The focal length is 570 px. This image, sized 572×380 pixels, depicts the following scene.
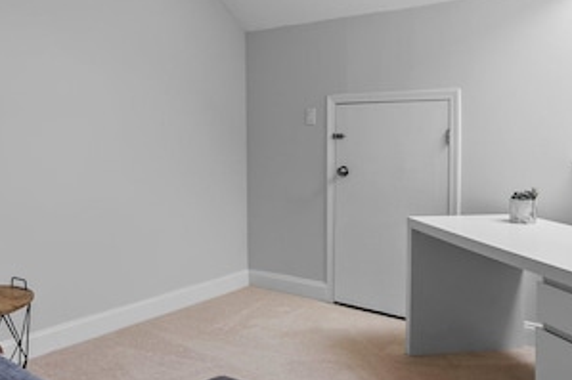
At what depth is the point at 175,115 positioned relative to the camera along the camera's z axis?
3.69m

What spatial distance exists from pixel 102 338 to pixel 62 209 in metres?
0.78

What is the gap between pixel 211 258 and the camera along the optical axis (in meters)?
4.05

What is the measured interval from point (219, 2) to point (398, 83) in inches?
55.3

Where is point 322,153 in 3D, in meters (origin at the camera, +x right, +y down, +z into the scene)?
(0.23, -0.26, 3.96)

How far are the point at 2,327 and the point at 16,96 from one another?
1.16 meters

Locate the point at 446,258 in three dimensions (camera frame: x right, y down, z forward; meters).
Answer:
(0.80, 0.34, 3.07)

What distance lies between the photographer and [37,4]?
2.81 m

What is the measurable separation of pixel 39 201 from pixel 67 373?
0.87m

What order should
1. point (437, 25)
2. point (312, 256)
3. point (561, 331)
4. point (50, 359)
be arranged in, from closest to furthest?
point (561, 331) < point (50, 359) < point (437, 25) < point (312, 256)

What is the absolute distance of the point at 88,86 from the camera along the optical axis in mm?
3114

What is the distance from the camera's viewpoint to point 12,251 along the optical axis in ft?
9.16

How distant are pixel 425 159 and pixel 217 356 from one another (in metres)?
1.69

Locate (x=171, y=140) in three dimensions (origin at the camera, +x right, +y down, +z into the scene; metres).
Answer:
(-0.76, -0.33, 3.68)

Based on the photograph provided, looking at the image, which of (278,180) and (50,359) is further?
(278,180)

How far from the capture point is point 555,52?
10.3 feet

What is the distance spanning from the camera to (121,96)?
3311mm

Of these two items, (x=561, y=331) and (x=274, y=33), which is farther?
(x=274, y=33)

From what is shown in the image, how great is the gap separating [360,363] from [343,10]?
2.17 meters

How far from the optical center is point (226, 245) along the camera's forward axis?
13.7 feet

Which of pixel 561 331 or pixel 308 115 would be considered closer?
pixel 561 331

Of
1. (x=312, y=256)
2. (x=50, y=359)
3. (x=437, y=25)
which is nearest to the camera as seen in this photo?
(x=50, y=359)

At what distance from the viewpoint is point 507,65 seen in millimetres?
3279
